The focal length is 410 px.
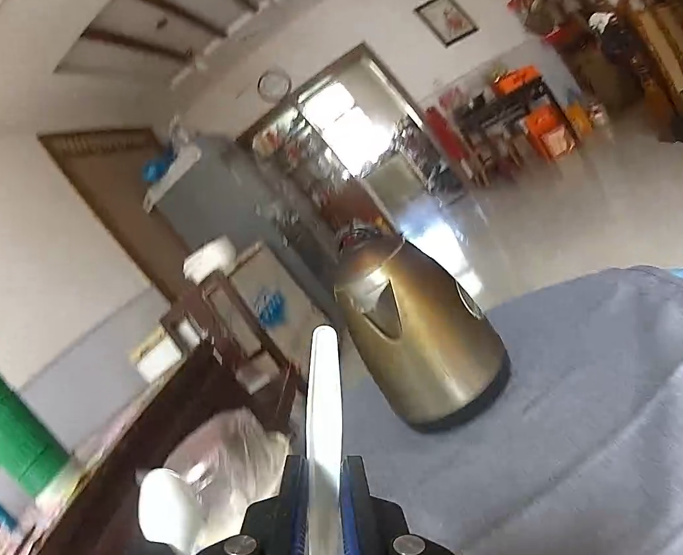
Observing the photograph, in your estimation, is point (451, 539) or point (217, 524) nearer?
point (451, 539)

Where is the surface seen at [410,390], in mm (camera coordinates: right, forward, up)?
(77, 433, -123)

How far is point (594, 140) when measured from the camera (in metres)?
3.159

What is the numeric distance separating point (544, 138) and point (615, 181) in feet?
4.674

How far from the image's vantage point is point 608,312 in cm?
41.3

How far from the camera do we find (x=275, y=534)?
8.0cm

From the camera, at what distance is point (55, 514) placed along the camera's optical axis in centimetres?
42.5

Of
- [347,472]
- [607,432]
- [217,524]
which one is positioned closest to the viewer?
[347,472]

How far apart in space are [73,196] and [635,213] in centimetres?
339.0

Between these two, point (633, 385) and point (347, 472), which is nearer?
point (347, 472)

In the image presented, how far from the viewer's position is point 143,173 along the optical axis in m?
3.190

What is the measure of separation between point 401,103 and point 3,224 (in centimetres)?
392.1

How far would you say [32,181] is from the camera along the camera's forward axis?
2.043 metres

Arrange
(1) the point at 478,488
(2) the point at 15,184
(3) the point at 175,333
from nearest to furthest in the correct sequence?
(1) the point at 478,488
(3) the point at 175,333
(2) the point at 15,184

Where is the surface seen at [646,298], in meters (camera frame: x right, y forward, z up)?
(0.357, 0.378, -0.004)

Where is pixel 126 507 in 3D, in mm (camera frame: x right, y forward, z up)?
(-336, 489, -342)

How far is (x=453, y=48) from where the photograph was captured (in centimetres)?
383.3

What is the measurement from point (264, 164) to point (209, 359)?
3545 millimetres

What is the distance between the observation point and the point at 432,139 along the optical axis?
13.952 ft

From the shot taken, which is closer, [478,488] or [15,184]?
[478,488]

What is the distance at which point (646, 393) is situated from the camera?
0.923 feet

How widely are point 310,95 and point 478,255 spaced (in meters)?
2.816

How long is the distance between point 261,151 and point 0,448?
4383 millimetres
